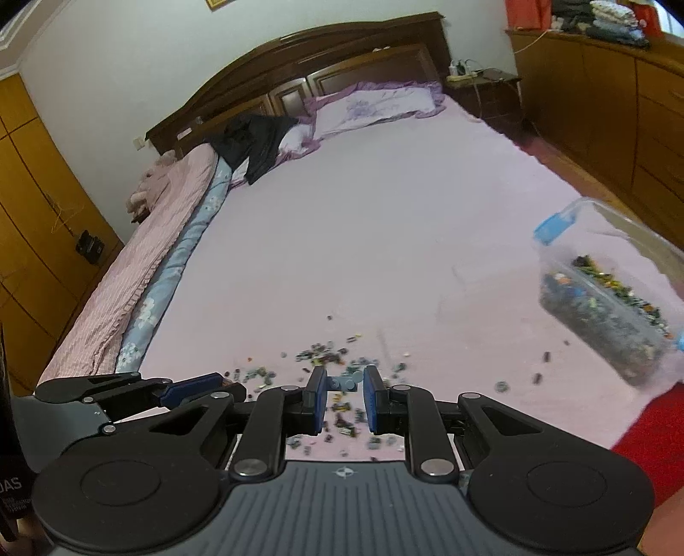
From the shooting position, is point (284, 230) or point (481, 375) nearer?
point (481, 375)

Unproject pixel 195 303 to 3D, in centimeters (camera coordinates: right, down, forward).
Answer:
(-43.7, 1.3, 85.9)

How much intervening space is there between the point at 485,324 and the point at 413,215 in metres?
0.376

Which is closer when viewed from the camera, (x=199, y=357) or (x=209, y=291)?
(x=199, y=357)

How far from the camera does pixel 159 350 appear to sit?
77.0 cm

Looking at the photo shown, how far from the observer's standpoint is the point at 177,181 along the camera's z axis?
1.519 m

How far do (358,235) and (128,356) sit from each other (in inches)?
28.09

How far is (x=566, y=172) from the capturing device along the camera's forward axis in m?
1.341

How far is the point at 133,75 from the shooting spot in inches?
55.39

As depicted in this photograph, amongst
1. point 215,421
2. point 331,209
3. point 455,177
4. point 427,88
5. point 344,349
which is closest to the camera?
point 215,421

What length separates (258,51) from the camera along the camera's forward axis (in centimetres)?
142.9

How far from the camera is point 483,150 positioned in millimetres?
893

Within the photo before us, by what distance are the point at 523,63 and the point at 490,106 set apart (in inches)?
21.23

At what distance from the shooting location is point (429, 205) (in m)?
0.766

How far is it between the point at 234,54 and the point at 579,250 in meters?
2.040

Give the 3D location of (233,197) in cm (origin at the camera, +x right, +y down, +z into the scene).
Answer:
(-53.6, -48.1, 141.1)

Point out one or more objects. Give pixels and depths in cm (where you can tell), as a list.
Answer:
- small light blue brick (343, 384)
- folded pink quilt (141, 274): 90.8 cm
- pillow (376, 105): 146.1 cm
- black garment (257, 141): 148.1 cm
- wooden headboard (342, 56): 149.3 cm

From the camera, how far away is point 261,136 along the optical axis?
1.475 metres
